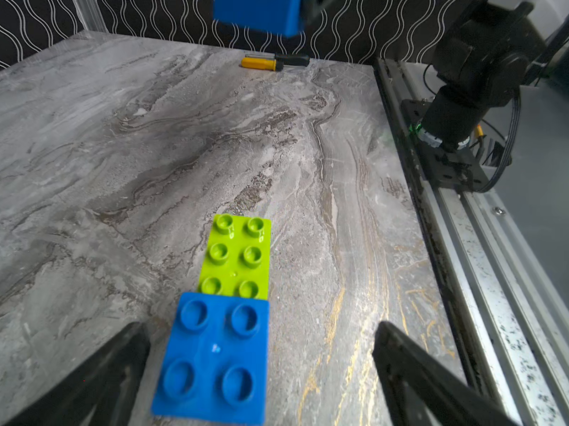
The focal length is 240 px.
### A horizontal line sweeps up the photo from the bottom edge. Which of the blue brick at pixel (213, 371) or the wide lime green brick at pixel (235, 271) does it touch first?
The blue brick

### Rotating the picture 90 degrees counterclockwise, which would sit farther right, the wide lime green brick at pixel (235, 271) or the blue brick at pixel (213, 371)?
The blue brick

